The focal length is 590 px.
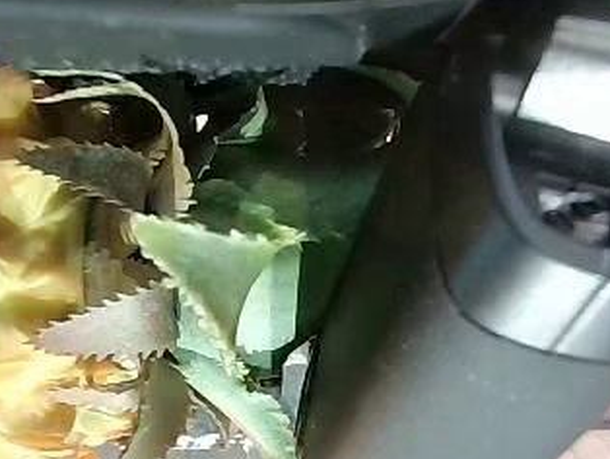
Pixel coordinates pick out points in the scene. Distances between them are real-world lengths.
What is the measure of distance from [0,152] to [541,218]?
0.068 m

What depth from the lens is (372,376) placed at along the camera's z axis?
0.072m

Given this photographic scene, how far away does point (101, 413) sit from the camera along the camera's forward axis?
97 millimetres

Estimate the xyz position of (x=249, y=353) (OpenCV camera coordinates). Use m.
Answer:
(-0.007, 0.017, 0.078)

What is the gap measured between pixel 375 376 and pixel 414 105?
3.2cm

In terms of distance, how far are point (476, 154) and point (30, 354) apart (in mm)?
69

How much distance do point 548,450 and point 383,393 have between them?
0.021 meters

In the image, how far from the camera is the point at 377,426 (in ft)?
0.241

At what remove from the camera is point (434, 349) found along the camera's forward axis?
0.062 m

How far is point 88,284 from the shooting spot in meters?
0.085

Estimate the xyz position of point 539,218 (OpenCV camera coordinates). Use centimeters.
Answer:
(2.0, -0.1, 5.1)

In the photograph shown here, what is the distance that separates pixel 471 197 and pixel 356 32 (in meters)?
0.019

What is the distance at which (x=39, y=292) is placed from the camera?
83 mm

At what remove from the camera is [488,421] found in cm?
6.8

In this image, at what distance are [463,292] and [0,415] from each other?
2.95 inches

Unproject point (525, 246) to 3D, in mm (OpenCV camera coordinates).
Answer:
(19, 2, 50)

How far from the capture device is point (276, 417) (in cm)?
8.1

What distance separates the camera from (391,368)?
0.069m
